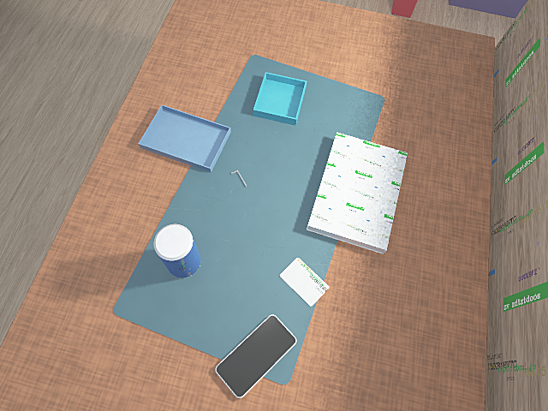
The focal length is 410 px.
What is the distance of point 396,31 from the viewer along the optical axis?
1.099 m

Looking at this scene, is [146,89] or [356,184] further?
[146,89]

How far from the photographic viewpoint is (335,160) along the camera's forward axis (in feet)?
2.926

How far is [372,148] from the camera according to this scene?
909 millimetres

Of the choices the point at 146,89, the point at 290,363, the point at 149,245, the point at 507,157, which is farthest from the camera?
the point at 146,89

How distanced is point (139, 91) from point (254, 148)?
316mm

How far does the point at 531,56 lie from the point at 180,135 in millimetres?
808

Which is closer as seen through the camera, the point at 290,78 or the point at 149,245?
the point at 149,245

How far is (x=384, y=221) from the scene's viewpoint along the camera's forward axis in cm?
83.7

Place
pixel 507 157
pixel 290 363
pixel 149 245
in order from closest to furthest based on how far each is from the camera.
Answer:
pixel 290 363 < pixel 149 245 < pixel 507 157

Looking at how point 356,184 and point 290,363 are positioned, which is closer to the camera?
point 290,363

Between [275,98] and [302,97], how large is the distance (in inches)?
2.65

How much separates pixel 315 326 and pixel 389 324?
0.140 meters

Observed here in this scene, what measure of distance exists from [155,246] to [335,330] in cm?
36.4

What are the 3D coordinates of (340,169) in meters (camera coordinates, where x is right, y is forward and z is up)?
(0.143, 0.884, 0.078)

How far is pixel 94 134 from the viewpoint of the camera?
2015mm

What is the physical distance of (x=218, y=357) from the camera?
740 mm

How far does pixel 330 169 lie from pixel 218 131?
0.884 feet

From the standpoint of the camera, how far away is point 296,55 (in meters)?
1.048

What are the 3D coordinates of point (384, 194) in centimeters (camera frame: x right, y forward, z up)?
(23.3, 86.3, 2.2)

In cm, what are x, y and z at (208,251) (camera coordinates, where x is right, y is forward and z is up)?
(-13.1, 82.1, -9.1)

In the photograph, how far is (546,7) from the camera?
2.969 feet

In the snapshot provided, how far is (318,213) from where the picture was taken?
0.838 metres
